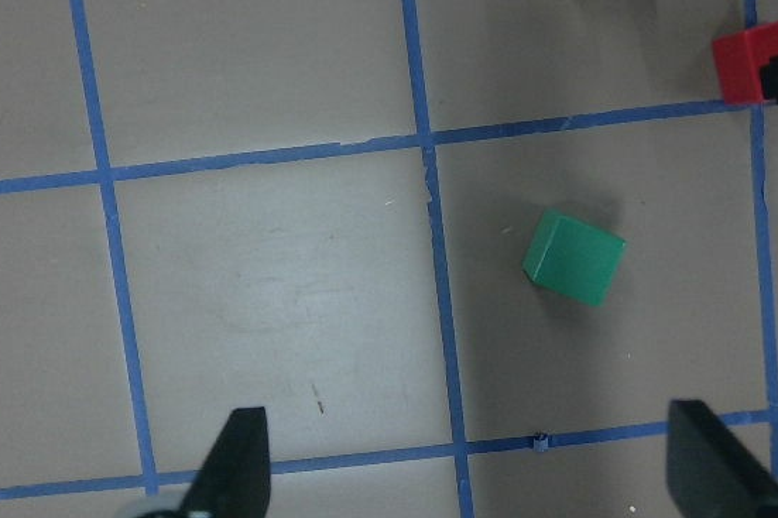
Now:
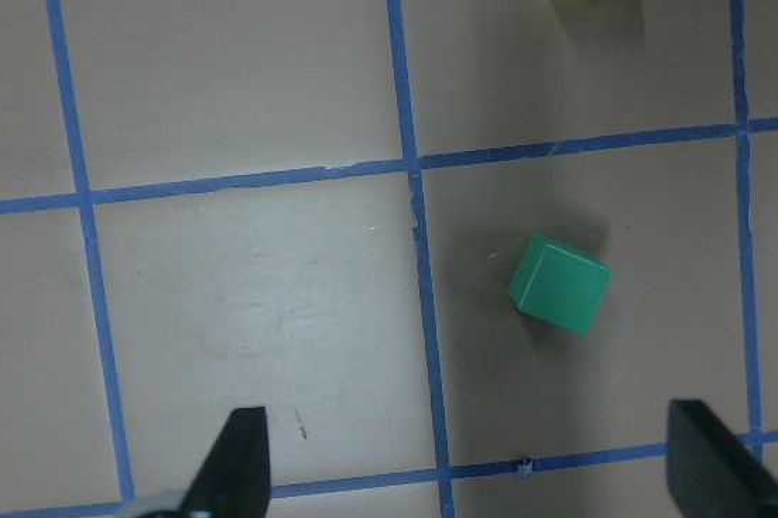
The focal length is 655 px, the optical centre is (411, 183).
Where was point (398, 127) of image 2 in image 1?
[412, 103]
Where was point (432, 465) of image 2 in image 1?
[448, 439]
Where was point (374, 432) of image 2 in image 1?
[390, 407]
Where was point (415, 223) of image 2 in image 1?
[430, 198]
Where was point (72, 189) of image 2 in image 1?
[93, 166]
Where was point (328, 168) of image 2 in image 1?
[343, 144]
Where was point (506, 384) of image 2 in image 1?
[521, 359]
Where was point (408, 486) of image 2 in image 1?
[425, 461]
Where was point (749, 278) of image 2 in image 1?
[764, 252]
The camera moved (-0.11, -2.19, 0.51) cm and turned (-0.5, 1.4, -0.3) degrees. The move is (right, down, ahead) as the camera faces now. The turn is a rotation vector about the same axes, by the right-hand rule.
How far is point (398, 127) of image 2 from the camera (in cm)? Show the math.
Match in image 1: (412, 103)
Lens distortion: small
Corrected for the turn = (412, 103) rotated by (0.5, -1.4, 0.3) degrees = (396, 97)
Shift in y = 97 - 127 = -30 px
Pixels from centre = 97 - 183 = -86 px
Depth = (focal length * move down - pixels from centre * move ahead) / shift = (655 * (-2.19) - (-86) * 0.51) / (-30) = (-1434.45 - (-43.86)) / (-30) = -1390.59 / (-30) = 46.4 cm
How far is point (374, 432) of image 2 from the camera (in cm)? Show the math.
Match in image 1: (390, 407)
Lens distortion: small
Corrected for the turn = (390, 407) rotated by (0.5, -1.4, 0.3) degrees = (373, 401)
Shift in y = 401 - 432 = -31 px
Pixels from centre = 401 - 183 = 218 px
Depth = (focal length * move down - pixels from centre * move ahead) / shift = (655 * (-2.19) - 218 * 0.51) / (-31) = (-1434.45 - 111.18) / (-31) = -1545.63 / (-31) = 49.9 cm
